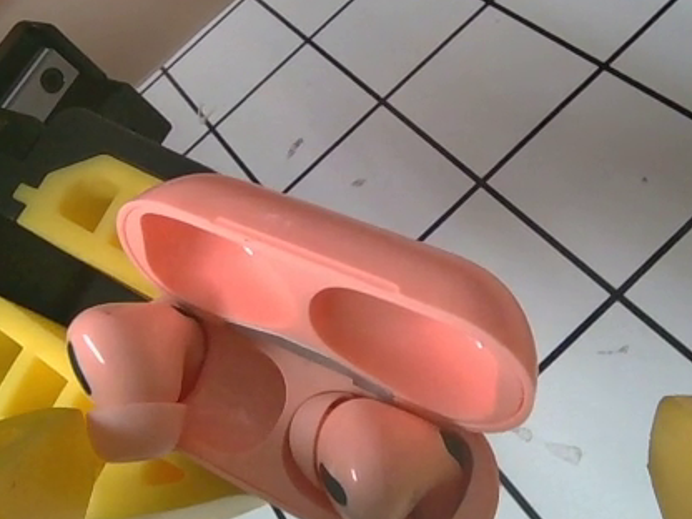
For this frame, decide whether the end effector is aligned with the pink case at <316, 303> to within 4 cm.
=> Yes
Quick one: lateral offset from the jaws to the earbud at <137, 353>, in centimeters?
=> Left by 3.1 cm
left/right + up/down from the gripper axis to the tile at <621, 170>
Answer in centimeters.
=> Right by 14.1 cm, then down by 7.2 cm
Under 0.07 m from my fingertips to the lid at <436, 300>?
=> Yes
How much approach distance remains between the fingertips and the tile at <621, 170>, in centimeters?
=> 25.1 cm
